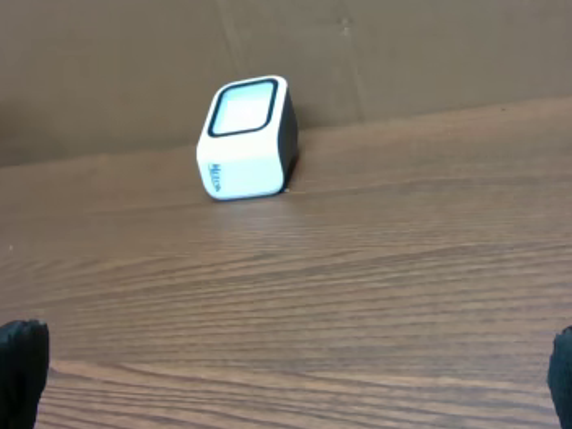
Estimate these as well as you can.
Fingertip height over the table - 18 centimetres
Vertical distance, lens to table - 25 centimetres
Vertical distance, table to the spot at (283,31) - 13 centimetres
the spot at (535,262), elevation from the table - 0 centimetres
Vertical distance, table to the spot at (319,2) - 15 centimetres
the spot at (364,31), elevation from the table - 11 centimetres
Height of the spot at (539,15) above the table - 9 centimetres
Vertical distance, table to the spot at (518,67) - 4 centimetres
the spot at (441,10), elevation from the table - 12 centimetres
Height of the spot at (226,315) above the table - 0 centimetres
